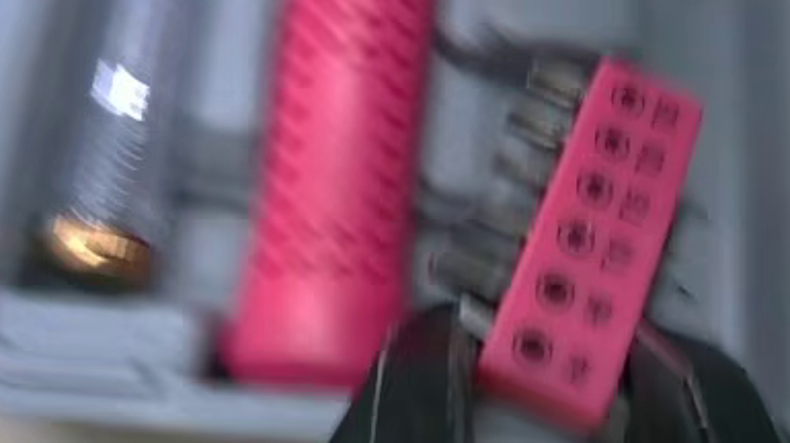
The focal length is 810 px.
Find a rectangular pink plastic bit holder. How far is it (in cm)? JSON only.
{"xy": [587, 249], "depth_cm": 10.0}
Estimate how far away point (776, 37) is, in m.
0.13
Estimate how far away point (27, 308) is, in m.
0.10
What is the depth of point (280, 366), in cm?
10.1
